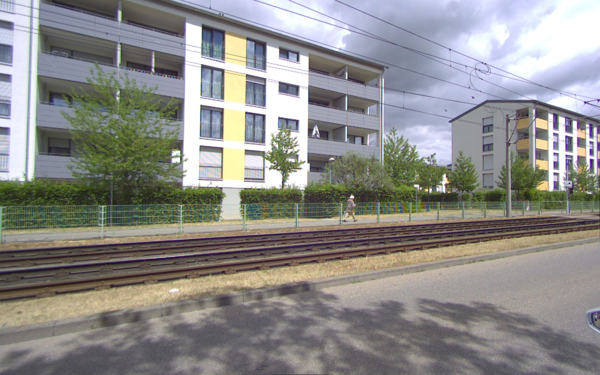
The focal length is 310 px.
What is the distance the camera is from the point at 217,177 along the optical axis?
21837 mm

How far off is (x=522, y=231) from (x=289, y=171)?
16059 millimetres

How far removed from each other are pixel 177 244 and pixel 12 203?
978cm

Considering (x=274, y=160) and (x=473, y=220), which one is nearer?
(x=473, y=220)

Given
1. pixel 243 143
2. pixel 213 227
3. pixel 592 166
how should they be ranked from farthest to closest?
pixel 592 166
pixel 243 143
pixel 213 227

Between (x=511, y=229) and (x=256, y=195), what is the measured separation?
1338 centimetres

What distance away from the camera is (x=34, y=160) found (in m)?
16.9

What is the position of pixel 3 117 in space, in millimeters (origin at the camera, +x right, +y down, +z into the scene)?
(-15779, -3672, 16236)

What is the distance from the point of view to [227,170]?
2219 cm

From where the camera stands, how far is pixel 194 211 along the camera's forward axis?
1695 cm

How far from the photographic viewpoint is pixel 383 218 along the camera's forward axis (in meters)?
17.5

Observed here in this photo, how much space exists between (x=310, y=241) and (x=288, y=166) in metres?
10.9

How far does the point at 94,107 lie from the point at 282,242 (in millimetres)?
12098

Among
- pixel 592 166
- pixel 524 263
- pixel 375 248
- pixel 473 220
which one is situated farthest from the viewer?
pixel 592 166

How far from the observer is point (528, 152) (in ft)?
136

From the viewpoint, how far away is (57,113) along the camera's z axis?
1746 centimetres

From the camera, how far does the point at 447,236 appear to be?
471 inches

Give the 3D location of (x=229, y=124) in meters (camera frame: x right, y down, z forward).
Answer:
(-5.28, -4.55, 22.27)

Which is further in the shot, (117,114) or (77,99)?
(117,114)

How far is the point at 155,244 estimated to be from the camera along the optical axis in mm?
9865

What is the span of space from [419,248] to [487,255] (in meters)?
2.20

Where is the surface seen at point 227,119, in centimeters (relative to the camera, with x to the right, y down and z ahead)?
(-543, -489, 2221)

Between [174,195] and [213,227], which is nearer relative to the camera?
[213,227]
